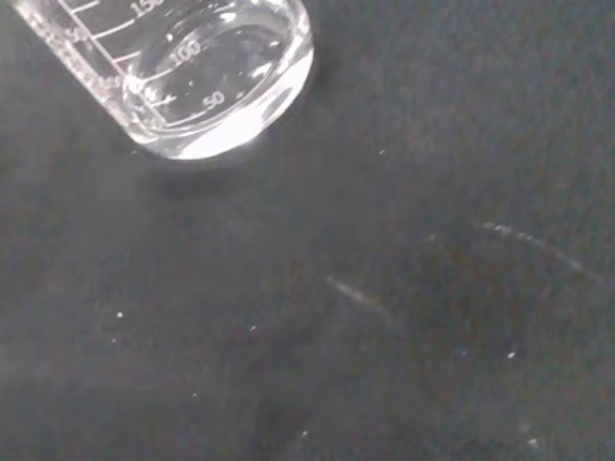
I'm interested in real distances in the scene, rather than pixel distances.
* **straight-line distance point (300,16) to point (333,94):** 0.024 m.
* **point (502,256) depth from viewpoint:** 0.199 m.
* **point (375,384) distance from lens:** 0.194 m.
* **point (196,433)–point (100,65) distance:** 0.096 m.
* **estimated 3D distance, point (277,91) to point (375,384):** 0.093 m.
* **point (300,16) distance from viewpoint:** 0.251 m.
